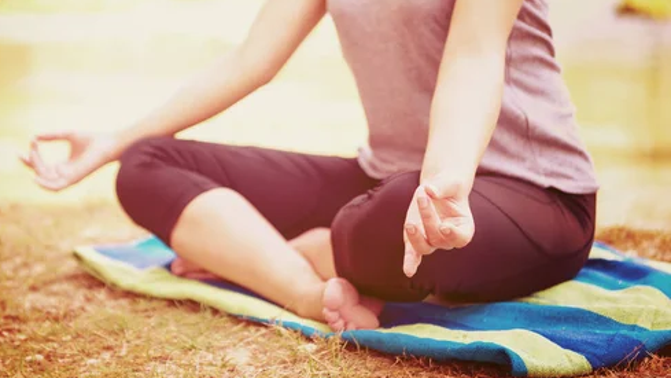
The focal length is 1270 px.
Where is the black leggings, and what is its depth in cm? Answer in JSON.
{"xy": [368, 216], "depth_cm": 202.3}
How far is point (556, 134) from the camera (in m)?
2.086
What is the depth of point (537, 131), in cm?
207.9
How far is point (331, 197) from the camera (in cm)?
236.6
